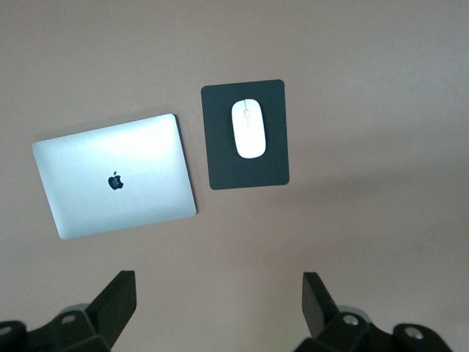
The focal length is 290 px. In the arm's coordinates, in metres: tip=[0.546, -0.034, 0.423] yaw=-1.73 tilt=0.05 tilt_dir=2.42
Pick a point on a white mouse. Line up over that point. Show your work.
White mouse: at (249, 129)
Going straight down, the gripper lands at: (236, 183)
Gap right in the picture ≈ 0.024 m
Gap up in the picture ≈ 0.107 m
Picture right, in the arm's axes = (cos(yaw), sin(yaw)) = (cos(-1.73), sin(-1.73)) = (-0.159, -0.987)
Picture up, in the arm's axes = (-sin(yaw), cos(yaw)) = (0.987, -0.159)
Move = gap right × picture right + gap up × picture up = 0.024 × (-0.159, -0.987) + 0.107 × (0.987, -0.159) = (0.102, -0.041) m
Target = tip + move = (0.546, -0.034) + (0.102, -0.041) = (0.648, -0.075) m
Distance to move = √(0.102² + (-0.041)²) = 0.110 m
Already lined up (within 0.02 m)? 0.110 ≥ 0.02, so no
